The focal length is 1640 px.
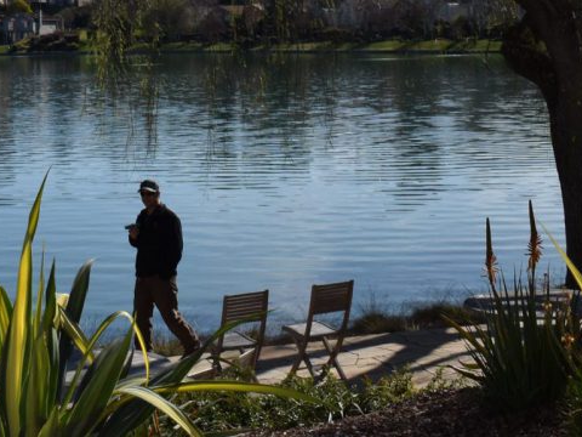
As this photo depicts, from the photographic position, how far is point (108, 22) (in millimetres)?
11256

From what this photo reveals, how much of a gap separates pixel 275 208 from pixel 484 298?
51.9ft

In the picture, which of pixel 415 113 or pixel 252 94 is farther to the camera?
pixel 415 113

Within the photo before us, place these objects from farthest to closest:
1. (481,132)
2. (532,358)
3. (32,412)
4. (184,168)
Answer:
1. (481,132)
2. (184,168)
3. (532,358)
4. (32,412)

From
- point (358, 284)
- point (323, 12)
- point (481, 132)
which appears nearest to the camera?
point (323, 12)

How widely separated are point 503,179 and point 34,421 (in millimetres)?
28441

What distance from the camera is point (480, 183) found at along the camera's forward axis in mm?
33111

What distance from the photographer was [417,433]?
25.6 feet

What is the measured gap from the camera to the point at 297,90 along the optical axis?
1409 centimetres

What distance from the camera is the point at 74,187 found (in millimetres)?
32655

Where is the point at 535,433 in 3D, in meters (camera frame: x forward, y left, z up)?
(7.54, -1.08, -0.96)

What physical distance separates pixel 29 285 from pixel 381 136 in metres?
40.1

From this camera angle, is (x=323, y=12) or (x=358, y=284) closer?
(x=323, y=12)

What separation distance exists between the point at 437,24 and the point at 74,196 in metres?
17.3

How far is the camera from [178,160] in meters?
38.3

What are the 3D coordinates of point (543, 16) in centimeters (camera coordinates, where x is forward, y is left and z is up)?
(1549, -229, 185)

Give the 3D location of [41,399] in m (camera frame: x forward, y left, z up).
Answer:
(6.04, 0.92, -0.67)

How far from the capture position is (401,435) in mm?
7810

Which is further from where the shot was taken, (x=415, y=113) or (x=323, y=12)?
(x=415, y=113)

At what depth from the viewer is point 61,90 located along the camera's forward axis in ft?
244

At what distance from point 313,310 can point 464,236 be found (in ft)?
46.2

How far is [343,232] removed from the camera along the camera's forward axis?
85.8ft

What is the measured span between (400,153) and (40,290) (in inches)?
1358
